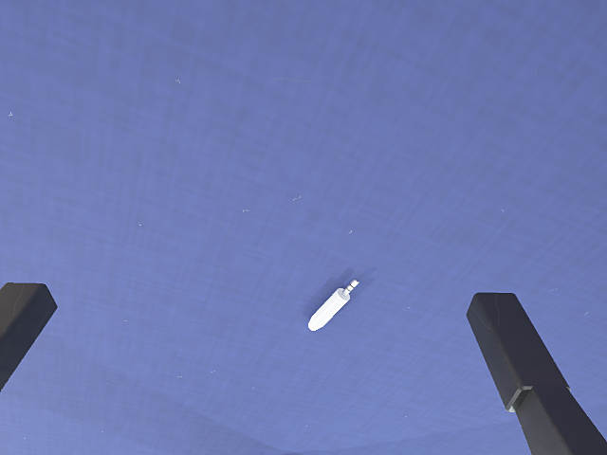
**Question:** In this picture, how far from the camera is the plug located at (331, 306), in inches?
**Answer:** approx. 9.3 inches

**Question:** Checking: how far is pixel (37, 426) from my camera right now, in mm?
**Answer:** approx. 349 millimetres

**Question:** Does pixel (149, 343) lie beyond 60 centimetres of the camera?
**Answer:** no

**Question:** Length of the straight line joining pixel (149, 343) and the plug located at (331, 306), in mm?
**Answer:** approx. 136 millimetres

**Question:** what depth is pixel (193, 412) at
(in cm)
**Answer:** approx. 33.2 centimetres

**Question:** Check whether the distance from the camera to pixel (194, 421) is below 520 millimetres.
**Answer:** yes

